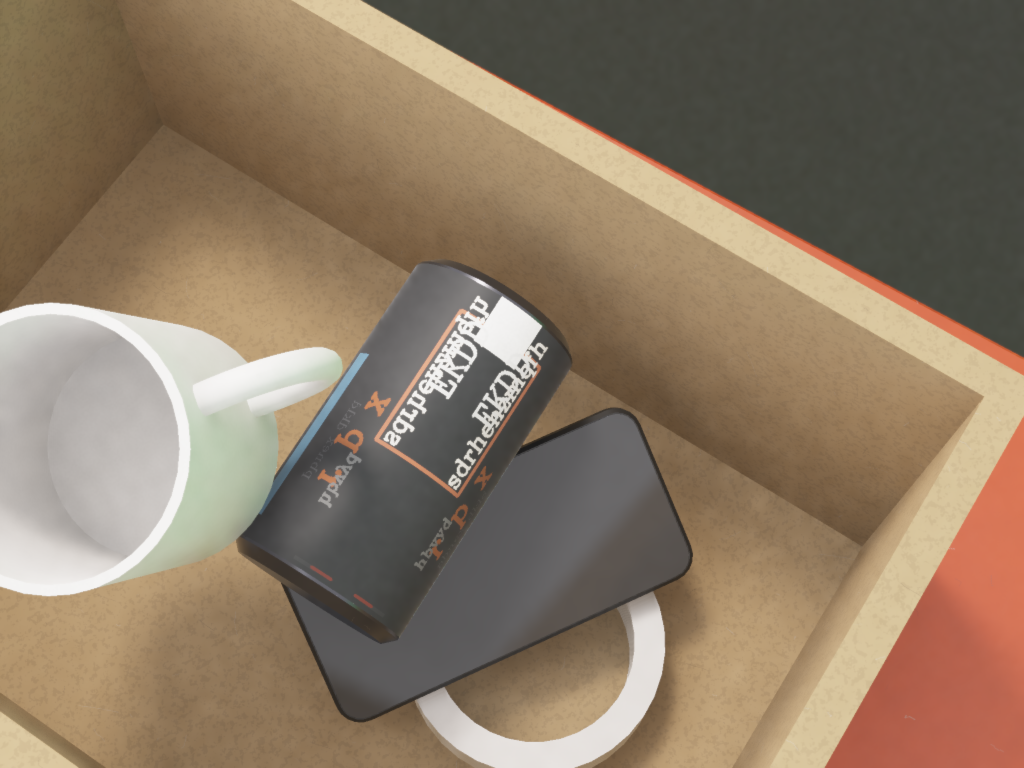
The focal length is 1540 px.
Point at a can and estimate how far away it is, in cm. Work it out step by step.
Pixel: (408, 447)
Edges: (309, 600), (507, 288)
Apparent size = √((507 − 309)² + (600 − 288)²) = 370 px
Real size ≈ 12.2 cm
Depth = focal length × real size / apparent size = 1540 × 12.2 / 370 = 50.8 cm
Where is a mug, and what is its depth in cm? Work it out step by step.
Pixel: (124, 443)
Edges: (171, 323), (171, 568)
Apparent size = 568 − 323 = 245 px
Real size ≈ 7.4 cm
Depth = focal length × real size / apparent size = 1540 × 7.4 / 245 = 46.5 cm
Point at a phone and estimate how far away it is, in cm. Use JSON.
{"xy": [520, 568], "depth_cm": 56.7}
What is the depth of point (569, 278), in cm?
56.9
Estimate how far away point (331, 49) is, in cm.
52.7
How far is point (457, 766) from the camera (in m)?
0.585
